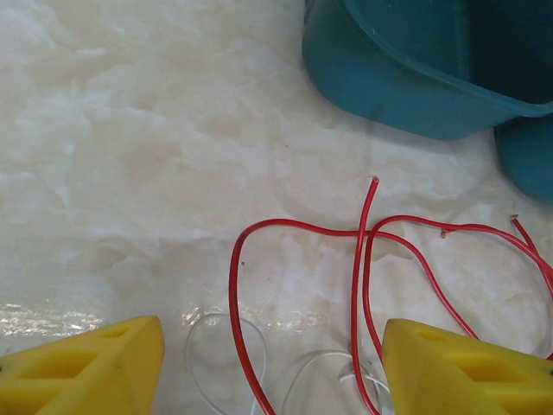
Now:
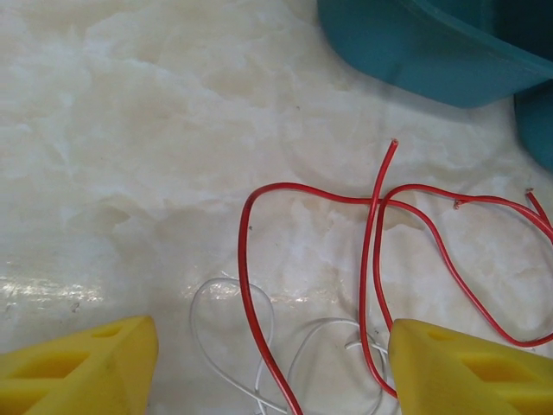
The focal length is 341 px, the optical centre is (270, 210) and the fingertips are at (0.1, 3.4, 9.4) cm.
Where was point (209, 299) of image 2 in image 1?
[203, 335]
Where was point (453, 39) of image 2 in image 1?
[427, 83]
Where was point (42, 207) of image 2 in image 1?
[43, 250]
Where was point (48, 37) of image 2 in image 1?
[52, 91]
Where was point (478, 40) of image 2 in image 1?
[448, 83]
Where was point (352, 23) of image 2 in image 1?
[334, 69]
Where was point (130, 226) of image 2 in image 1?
[126, 265]
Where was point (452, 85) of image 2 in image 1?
[431, 121]
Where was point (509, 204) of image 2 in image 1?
[494, 231]
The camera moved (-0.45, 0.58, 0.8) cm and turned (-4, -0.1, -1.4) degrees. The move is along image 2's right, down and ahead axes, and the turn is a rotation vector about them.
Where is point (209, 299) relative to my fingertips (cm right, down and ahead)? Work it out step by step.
Same point in image 1: (203, 335)
Lens distortion: small
With the camera's turn undone = (203, 335) rotated by (4, 0.1, 1.4) degrees = (202, 307)
Disparity in y = 307 - 299 = 8 px, too small to triangulate
Depth: about 15.5 cm
Right of the camera = (x - centre x) * depth / focal length = (209 - 270) * 15.5 / 341 = -2.8 cm
Down from the camera = (y - centre y) * depth / focal length = (299 - 210) * 15.5 / 341 = 4.0 cm
Offset = (right, down, depth) - fingertips = (-2.8, 4.0, 15.5) - (0.1, 3.4, 9.4) = (-2.9, 0.6, 6.1) cm
Between the fingers? no
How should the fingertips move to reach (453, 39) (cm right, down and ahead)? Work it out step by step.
Same point in image 1: (427, 83)
Lens distortion: small
With the camera's turn undone = (427, 83) rotated by (4, 0.1, 1.4) degrees = (436, 59)
Disparity in y = 59 - 39 = 20 px
Pixels from centre = 59 - 210 = -151 px
Depth = (focal length * move down - pixels from centre * move ahead) / disparity = (341 * 0.58 - (-151) * 0.8) / 20 = (197.78 - (-120.8)) / 20 = 318.58 / 20 = 15.9 cm
Right of the camera = (x - centre x) * depth / focal length = (453 - 270) * 15.9 / 341 = 8.5 cm
Down from the camera = (y - centre y) * depth / focal length = (39 - 210) * 15.9 / 341 = -8.0 cm
Offset = (right, down, depth) - fingertips = (8.5, -8.0, 15.9) - (0.1, 3.4, 9.4) = (8.4, -11.4, 6.5) cm
Between the fingers? no
